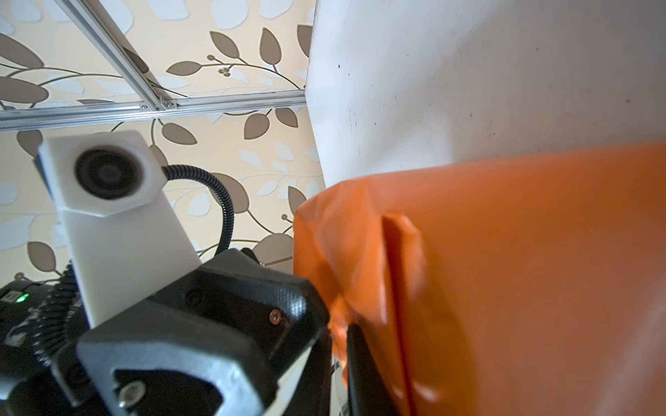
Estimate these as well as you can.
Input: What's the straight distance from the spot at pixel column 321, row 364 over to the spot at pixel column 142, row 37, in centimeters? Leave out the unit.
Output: 68.7
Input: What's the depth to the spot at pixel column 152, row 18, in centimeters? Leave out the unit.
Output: 45.4
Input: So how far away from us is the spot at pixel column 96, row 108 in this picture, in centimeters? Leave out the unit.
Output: 62.3
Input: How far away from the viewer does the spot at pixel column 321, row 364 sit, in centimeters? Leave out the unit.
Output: 7.0
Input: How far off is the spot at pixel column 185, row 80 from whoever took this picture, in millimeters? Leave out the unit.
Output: 615
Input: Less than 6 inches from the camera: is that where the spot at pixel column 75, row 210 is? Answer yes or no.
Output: yes
